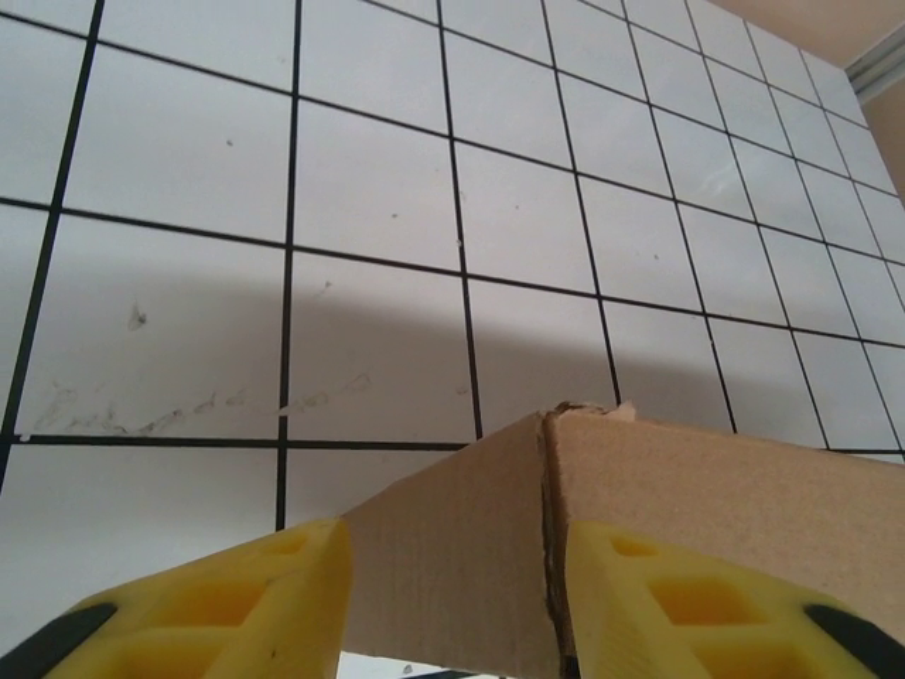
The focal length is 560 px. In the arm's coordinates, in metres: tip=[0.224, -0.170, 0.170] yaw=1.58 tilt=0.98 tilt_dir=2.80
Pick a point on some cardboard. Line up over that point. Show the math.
Cardboard: at (457, 548)
Going straight down, the gripper lands at: (271, 575)
Error right in the image ≈ 0.021 m
Error up in the image ≈ 0.004 m
Image right, in the arm's axes = (cos(yaw), sin(yaw)) = (cos(1.58), sin(1.58)) = (-0.009, 1.000)
Image up, in the arm's axes = (-sin(yaw), cos(yaw)) = (-1.000, -0.009)
Move = error right × image right + error up × image up = 0.021 × (-0.009, 1.000) + 0.004 × (-1.000, -0.009) = (-0.004, 0.021) m
Target = tip + move = (0.224, -0.170) + (-0.004, 0.021) = (0.220, -0.149) m
Distance to move = √((-0.004)² + 0.021²) = 0.021 m
Lined up before the move (within 0.02 m)? 0.021 ≥ 0.02, so no
